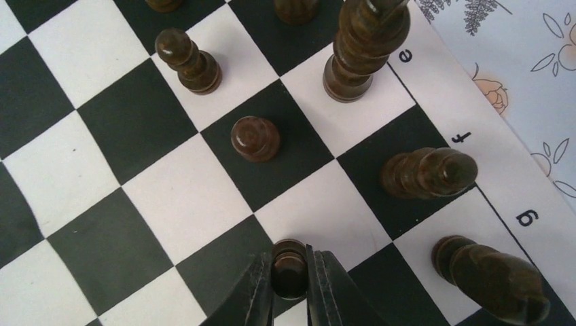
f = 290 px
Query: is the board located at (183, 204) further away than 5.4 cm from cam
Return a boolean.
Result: true
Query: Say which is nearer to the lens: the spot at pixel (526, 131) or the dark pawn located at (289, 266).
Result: It's the dark pawn located at (289, 266).
